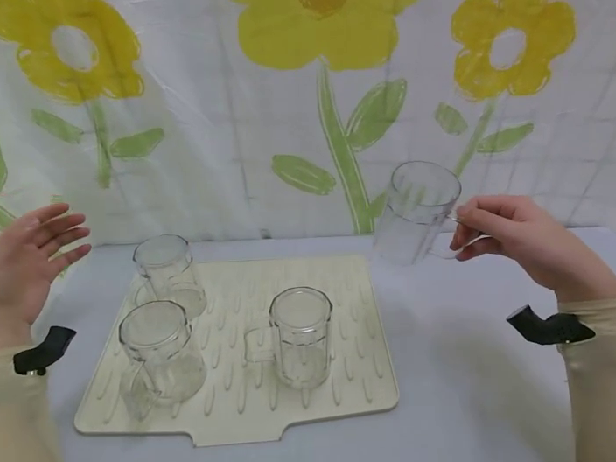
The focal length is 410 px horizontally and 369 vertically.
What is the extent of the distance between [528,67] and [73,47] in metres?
0.628

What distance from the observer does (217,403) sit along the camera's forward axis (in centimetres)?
54.3

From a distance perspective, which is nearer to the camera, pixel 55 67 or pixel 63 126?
pixel 55 67

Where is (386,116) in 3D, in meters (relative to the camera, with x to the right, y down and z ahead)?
(0.122, -0.198, 0.625)

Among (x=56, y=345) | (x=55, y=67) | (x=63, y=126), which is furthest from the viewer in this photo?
(x=63, y=126)

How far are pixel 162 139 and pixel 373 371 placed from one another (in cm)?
48.5

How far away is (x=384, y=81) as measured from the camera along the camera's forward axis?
0.585 m

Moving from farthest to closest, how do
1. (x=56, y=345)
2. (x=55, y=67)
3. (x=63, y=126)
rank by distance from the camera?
1. (x=63, y=126)
2. (x=55, y=67)
3. (x=56, y=345)

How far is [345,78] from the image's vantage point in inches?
22.86

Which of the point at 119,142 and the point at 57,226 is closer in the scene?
the point at 57,226

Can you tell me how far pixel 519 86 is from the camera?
600 mm

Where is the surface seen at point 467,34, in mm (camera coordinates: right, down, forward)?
(221, -302, 545)

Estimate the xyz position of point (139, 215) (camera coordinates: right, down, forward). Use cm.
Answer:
(-29.3, -3.2, 73.3)

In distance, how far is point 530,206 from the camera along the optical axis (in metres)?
0.415

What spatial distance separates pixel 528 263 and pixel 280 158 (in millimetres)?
400

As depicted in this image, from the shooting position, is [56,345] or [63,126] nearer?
[56,345]

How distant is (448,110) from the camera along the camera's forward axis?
0.620m

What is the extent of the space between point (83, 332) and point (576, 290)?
688mm

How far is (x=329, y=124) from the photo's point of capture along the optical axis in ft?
2.065

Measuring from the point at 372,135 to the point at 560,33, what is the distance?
305 millimetres

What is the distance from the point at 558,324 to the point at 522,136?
1.315ft

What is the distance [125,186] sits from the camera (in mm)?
682

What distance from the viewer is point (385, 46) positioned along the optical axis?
0.550 metres
